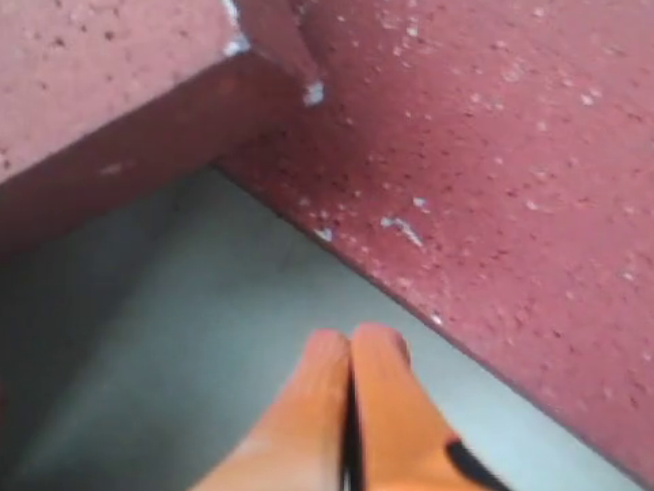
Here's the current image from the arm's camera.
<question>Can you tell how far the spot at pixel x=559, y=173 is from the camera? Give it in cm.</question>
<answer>17.8</answer>
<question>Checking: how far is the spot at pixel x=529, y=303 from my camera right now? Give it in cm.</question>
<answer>17.5</answer>
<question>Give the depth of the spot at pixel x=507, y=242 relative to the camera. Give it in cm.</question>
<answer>17.7</answer>
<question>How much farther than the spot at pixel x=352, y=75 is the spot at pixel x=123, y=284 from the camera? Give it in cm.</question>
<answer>4.6</answer>
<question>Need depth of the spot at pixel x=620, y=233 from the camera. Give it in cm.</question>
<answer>17.6</answer>
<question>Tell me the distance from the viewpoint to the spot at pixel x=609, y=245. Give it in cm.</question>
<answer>17.5</answer>
